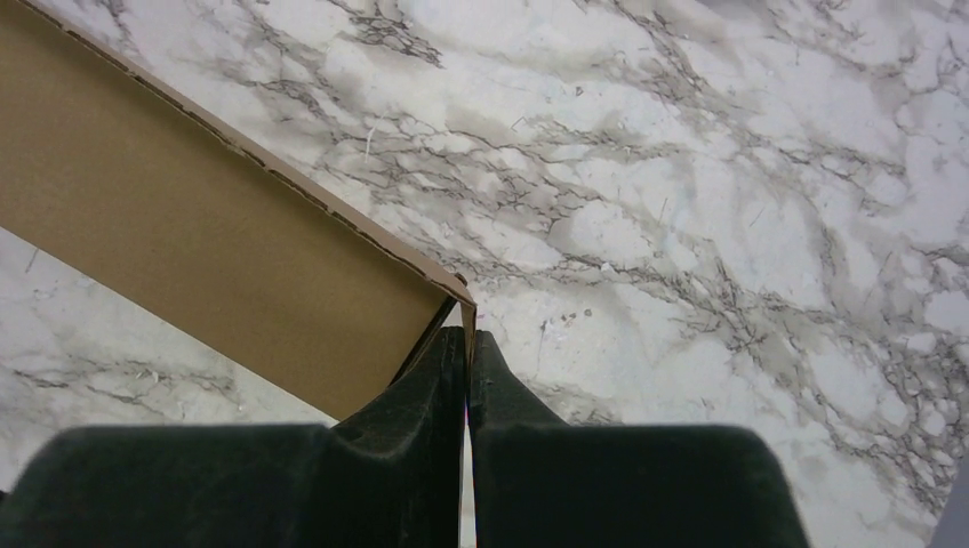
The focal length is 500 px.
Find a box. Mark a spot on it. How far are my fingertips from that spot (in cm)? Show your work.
Where the fingertips would meet: at (470, 340), depth ~ 14.9 cm
Box: at (146, 194), depth ~ 14.9 cm
Forward = object depth - fingertip depth = 14.9 - 14.9 = 0.0 cm
Right of the fingertips ~ -9.8 cm
Down from the fingertips ~ -4.4 cm
Straight-line distance = sqrt(forward**2 + right**2 + down**2) = sqrt(0.0**2 + (-9.8)**2 + (-4.4)**2) = 10.7 cm
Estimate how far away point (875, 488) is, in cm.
41.5
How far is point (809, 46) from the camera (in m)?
0.41
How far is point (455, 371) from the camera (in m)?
0.11
